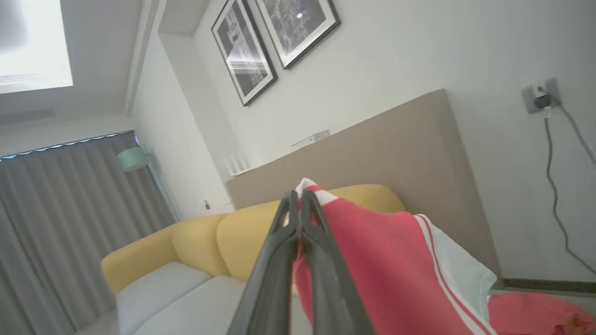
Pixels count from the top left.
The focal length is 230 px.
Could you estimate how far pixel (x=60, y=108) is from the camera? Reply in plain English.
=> The depth is 8.1 feet.
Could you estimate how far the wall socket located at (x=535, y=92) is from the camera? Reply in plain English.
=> The depth is 2.2 feet.
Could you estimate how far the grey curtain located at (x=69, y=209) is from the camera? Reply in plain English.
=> The depth is 8.5 feet.
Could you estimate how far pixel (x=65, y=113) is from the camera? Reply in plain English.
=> The depth is 8.5 feet.
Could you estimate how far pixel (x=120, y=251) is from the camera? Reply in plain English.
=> The depth is 7.2 feet.
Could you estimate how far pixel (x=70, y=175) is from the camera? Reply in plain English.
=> The depth is 8.8 feet.
